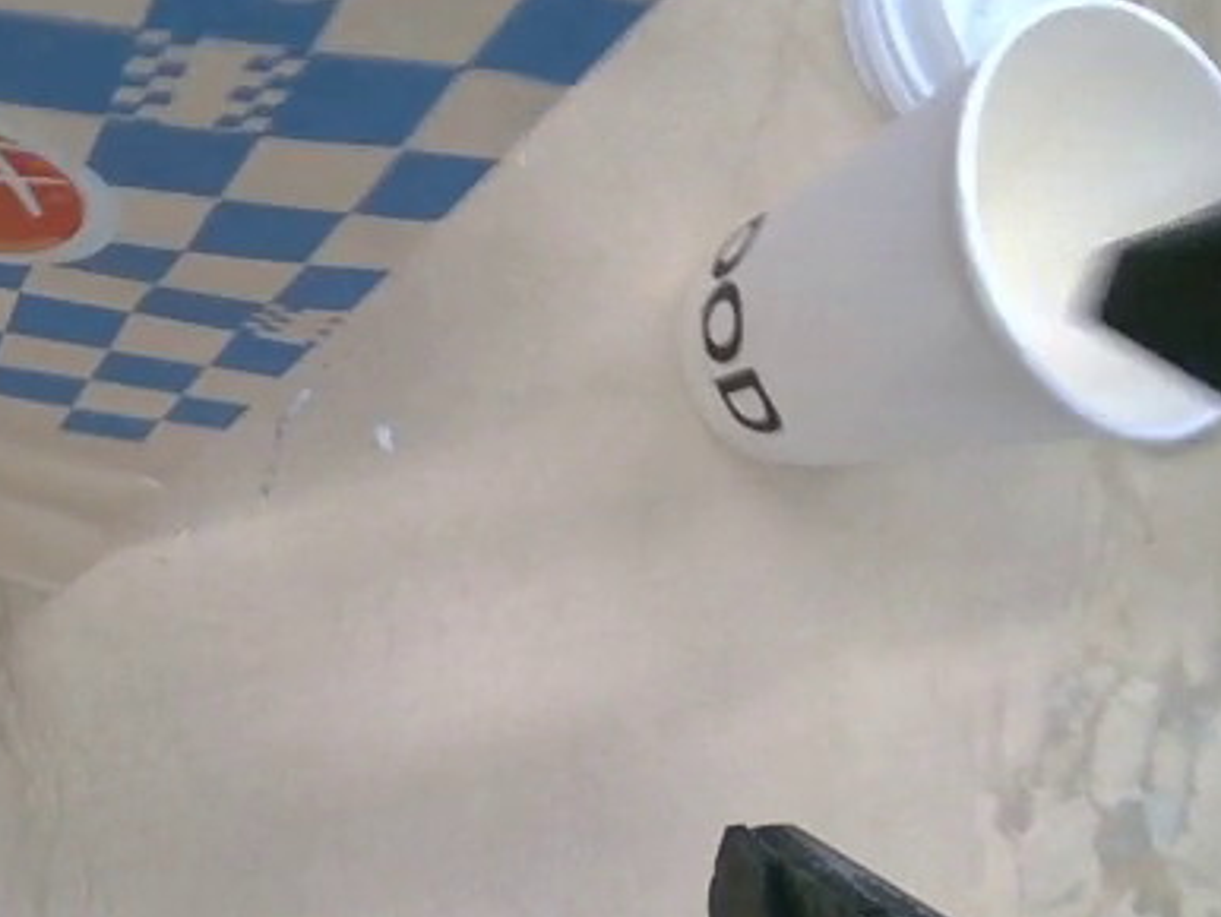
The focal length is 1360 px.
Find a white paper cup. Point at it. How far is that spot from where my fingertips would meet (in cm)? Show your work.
Where the fingertips would meet: pixel (347, 860), depth: about 14.8 cm
White paper cup: pixel (887, 324), depth: about 27.5 cm
Forward = object depth - fingertip depth = 27.5 - 14.8 = 12.7 cm
Right of the fingertips: about 10.3 cm
Down from the fingertips: about -8.7 cm
Distance = sqrt(forward^2 + right^2 + down^2) = sqrt(12.7^2 + 10.3^2 + (-8.7)^2) = 18.5 cm
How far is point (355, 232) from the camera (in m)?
0.125
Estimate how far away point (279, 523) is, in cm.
30.4
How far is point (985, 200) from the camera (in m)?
0.256
